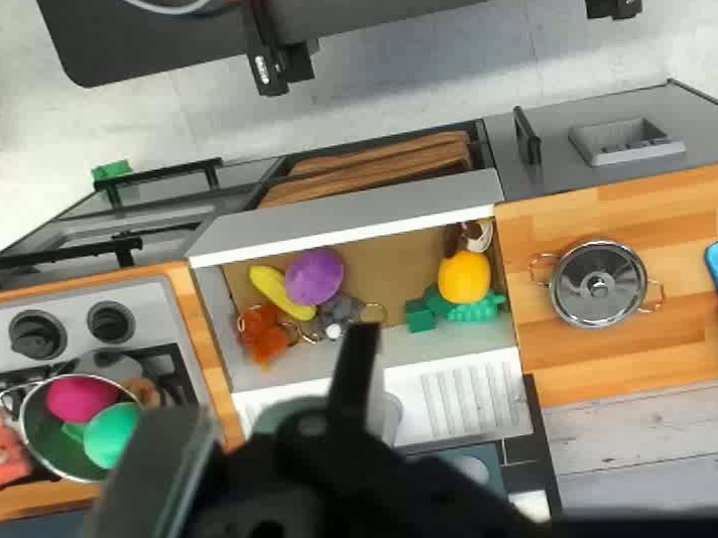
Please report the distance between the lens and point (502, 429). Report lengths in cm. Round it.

83 cm

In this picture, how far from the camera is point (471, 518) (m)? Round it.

0.09 m

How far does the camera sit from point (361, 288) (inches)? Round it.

36 in

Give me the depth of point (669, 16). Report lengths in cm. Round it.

117 cm

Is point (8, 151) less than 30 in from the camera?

No

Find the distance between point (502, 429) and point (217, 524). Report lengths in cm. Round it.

77 cm

